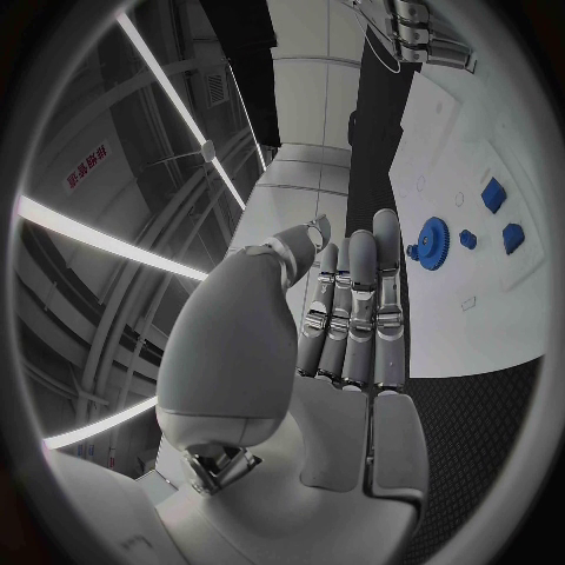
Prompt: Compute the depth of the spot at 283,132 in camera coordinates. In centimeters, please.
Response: ~166.9 centimeters

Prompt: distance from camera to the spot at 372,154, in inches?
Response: ~18.1 inches

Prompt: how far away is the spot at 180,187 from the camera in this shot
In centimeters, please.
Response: ~209.3 centimeters

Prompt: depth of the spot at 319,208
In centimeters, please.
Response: ~160.3 centimeters

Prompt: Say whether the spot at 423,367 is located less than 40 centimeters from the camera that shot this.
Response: yes

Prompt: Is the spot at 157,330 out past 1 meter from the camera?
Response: yes

